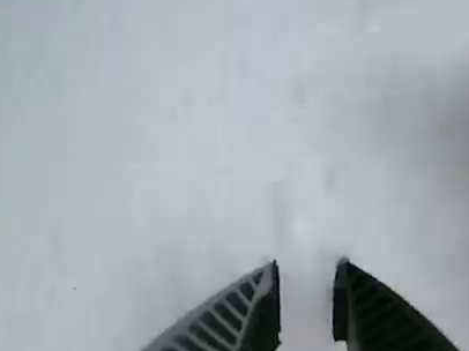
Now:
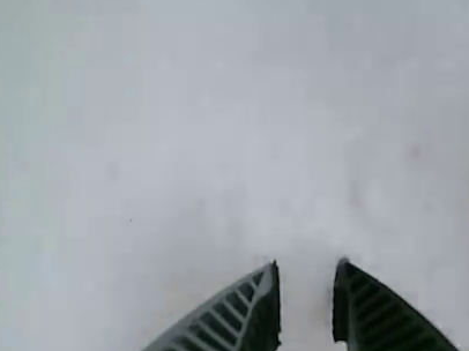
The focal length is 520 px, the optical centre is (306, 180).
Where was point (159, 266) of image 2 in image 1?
[110, 332]
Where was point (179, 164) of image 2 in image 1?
[120, 228]
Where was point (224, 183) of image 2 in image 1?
[164, 240]
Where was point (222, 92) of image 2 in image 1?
[154, 152]
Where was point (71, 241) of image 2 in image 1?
[23, 320]
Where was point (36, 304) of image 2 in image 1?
out of view
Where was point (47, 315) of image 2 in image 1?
out of view
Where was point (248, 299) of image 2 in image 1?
on the gripper
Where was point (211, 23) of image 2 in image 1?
[139, 87]
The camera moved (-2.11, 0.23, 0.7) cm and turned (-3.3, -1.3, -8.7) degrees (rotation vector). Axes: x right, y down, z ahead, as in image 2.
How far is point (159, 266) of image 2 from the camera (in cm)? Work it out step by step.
In image 1: (110, 332)
Lens distortion: small
Without the rotation = (110, 332) rotated by (3.3, 1.3, 8.7) degrees = (108, 269)
Disparity in x = 108 - 159 = -51 px
Pixels from centre = 108 - 306 = -198 px
Depth = (focal length * move right - pixels from centre * move ahead) / disparity = (520 * (-2.11) - (-198) * 0.7) / (-51) = (-1097.2 - (-138.6)) / (-51) = -958.6 / (-51) = 18.8 cm
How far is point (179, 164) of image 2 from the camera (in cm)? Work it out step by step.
In image 1: (120, 228)
Lens distortion: small
Without the rotation = (120, 228) rotated by (3.3, 1.3, 8.7) degrees = (131, 170)
Disparity in x = 131 - 179 = -48 px
Pixels from centre = 131 - 306 = -175 px
Depth = (focal length * move right - pixels from centre * move ahead) / disparity = (520 * (-2.11) - (-175) * 0.7) / (-48) = (-1097.2 - (-122.5)) / (-48) = -974.7 / (-48) = 20.3 cm
